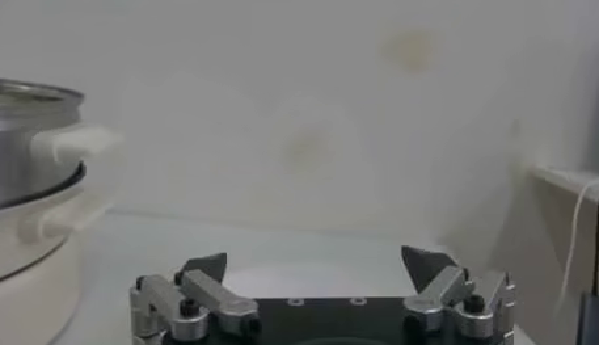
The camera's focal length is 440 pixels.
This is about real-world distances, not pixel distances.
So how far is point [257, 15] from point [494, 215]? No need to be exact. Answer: I get 0.53 meters.
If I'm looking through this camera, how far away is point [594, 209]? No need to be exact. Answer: About 0.64 meters from the camera.
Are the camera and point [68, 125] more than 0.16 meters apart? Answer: Yes.
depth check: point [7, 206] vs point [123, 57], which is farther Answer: It would be point [123, 57].
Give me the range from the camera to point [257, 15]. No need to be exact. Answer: It's roughly 0.67 meters from the lens.
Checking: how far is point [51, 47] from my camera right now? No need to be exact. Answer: The camera is 0.66 meters from point [51, 47].
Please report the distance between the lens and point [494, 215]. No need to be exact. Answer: It's roughly 0.77 meters from the lens.
